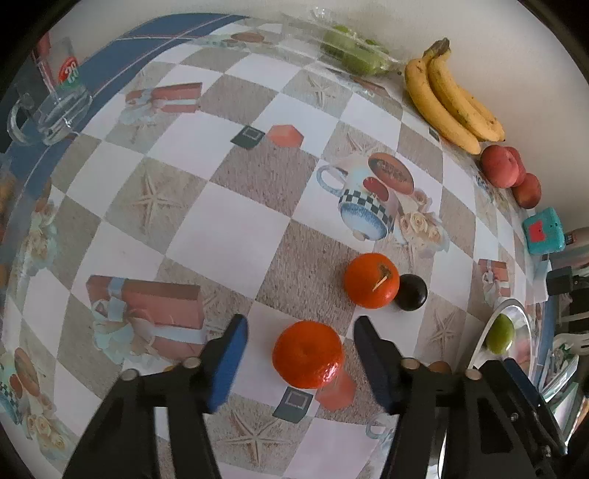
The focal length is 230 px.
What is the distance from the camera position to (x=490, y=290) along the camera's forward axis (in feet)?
0.665

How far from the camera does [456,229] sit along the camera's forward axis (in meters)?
0.202

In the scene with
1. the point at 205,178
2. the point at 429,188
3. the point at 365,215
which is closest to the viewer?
the point at 205,178

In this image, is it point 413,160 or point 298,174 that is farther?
point 413,160

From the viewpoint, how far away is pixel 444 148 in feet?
0.759

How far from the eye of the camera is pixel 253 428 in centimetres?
11.9

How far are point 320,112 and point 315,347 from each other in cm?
20.6

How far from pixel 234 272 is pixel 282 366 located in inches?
2.57

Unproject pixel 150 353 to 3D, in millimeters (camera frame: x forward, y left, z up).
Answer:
(114, 96, -61)

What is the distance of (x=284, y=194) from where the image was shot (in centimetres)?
16.1

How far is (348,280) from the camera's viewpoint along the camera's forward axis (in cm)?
14.2

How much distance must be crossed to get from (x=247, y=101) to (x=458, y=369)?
0.331m

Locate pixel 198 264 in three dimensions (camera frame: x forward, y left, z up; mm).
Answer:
(135, 64, -4)

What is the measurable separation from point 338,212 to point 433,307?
0.394 feet

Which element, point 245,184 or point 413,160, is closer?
point 245,184

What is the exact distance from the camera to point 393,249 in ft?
0.572

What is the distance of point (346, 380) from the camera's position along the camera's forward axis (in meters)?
0.141

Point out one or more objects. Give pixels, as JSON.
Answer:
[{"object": "glass mug", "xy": [59, 100]}]
